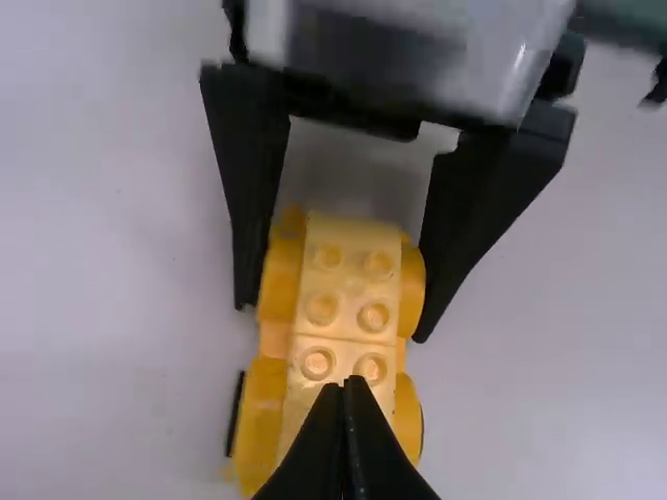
Input: Say the depth of pixel (203, 214).
Options: 0.042 m | 0.164 m | 0.084 m | 0.323 m
Output: 0.164 m
Input: How far does pixel (538, 248) lie from the point of view of this shot?
Options: 0.108 m | 0.191 m
Output: 0.191 m
Input: Give the depth of pixel (643, 102) relative to the camera.
Options: 0.132 m | 0.243 m
Output: 0.243 m
